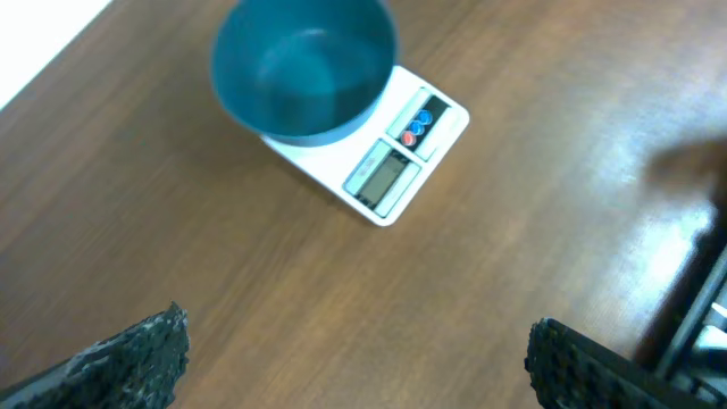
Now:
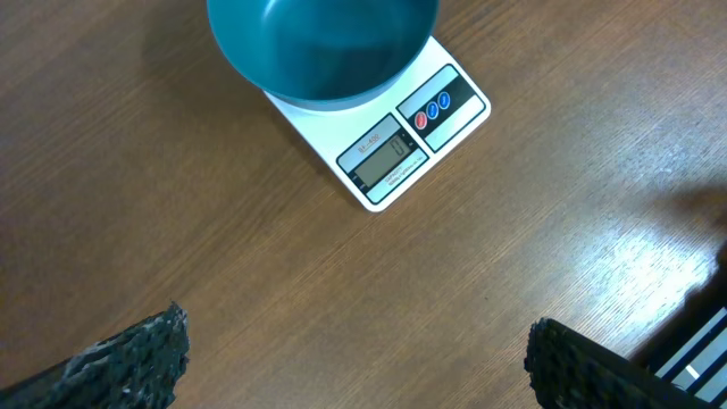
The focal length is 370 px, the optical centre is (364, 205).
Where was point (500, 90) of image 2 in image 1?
[472, 98]
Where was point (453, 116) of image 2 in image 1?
[435, 128]
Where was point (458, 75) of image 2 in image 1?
[431, 94]
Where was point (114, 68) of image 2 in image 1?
[141, 154]
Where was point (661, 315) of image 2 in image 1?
[676, 264]
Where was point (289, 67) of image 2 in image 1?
[287, 118]
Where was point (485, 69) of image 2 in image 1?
[455, 85]
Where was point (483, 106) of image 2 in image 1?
[459, 114]
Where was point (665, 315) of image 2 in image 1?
[679, 264]
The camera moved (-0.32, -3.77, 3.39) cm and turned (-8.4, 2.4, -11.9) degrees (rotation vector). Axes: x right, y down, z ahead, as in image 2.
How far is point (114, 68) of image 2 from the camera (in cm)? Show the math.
Match in image 1: (141, 154)
Lens distortion: small
With the camera's turn undone = (141, 154) rotated by (8.4, -2.4, 11.9) degrees = (132, 45)
Disparity in y = 45 - 68 = -23 px
Pixels from centre = 45 - 205 = -160 px
Depth = (focal length * move down - pixels from centre * move ahead) / disparity = (370 * (-3.77) - (-160) * 3.39) / (-23) = (-1394.9 - (-542.4)) / (-23) = -852.5 / (-23) = 37.1 cm
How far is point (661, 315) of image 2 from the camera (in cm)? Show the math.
Match in image 1: (676, 264)
Lens distortion: small
With the camera's turn undone = (676, 264) rotated by (8.4, -2.4, 11.9) degrees = (631, 266)
Disparity in y = 266 - 315 = -49 px
Pixels from centre = 266 - 205 = 61 px
Depth = (focal length * move down - pixels from centre * move ahead) / disparity = (370 * (-3.77) - 61 * 3.39) / (-49) = (-1394.9 - 206.79) / (-49) = -1601.69 / (-49) = 32.7 cm
